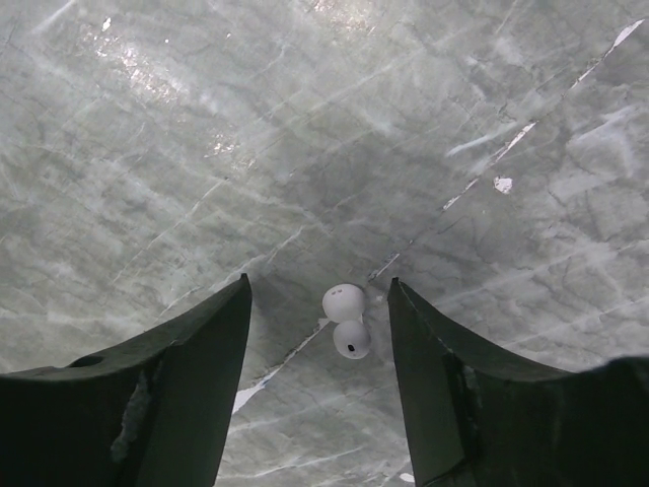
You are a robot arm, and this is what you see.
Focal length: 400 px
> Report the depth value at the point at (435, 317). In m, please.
0.105 m.
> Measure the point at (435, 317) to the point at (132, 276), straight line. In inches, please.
4.7 in.
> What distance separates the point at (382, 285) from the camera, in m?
0.154 m.
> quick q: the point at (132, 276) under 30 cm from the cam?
Yes.
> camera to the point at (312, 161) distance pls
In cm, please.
14.0 cm.
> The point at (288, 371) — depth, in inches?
6.7 in.
